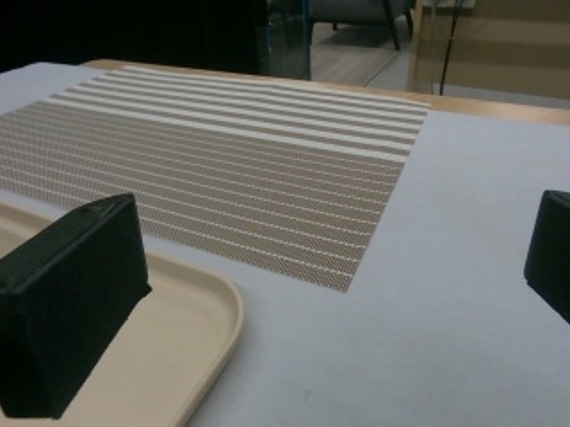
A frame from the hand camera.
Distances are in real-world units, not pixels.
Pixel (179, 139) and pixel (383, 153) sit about 7.7in from each other.
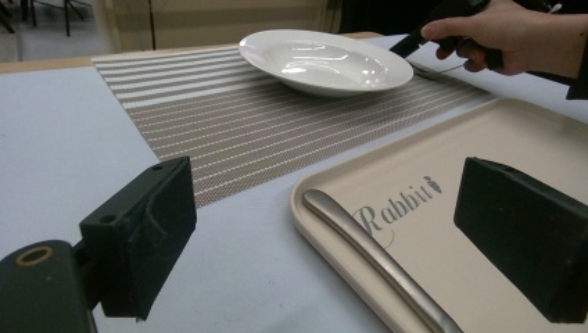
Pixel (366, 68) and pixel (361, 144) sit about 6.8in from each other.
